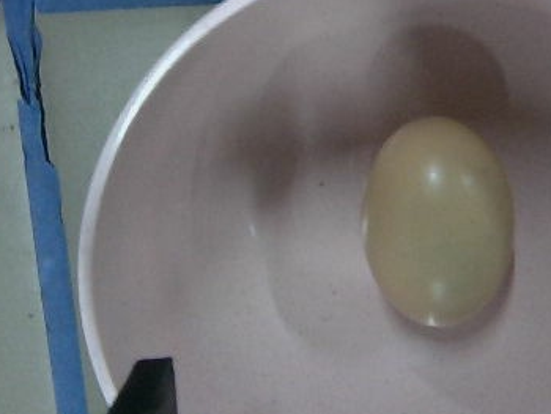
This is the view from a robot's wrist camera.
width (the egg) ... 4.0 cm
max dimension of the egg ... 5.7 cm
